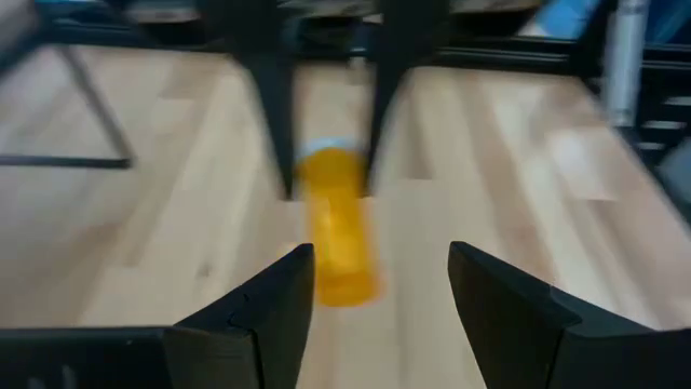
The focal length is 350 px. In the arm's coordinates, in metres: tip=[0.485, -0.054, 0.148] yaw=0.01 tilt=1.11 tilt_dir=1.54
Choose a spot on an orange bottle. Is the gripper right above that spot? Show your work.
Orange bottle: pixel (329, 168)
Spot straight below the gripper: (380, 264)
Offset right in the image ~ -0.018 m
Offset up in the image ~ 0.036 m
Image right, in the arm's axes = (cos(yaw), sin(yaw)) = (cos(0.01), sin(0.01)) = (1.000, 0.010)
Image up, in the arm's axes = (-sin(yaw), cos(yaw)) = (-0.010, 1.000)
Move = offset right * image right + offset up * image up = -0.018 * (1.000, 0.010) + 0.036 * (-0.010, 1.000) = (-0.018, 0.036) m
Target = tip + move = (0.485, -0.054) + (-0.018, 0.036) = (0.467, -0.018) m
Length of the move = sqrt((-0.018)**2 + 0.036**2) = 0.040 m
Lined up (within 0.02 m)? 0.040 >= 0.02, so no
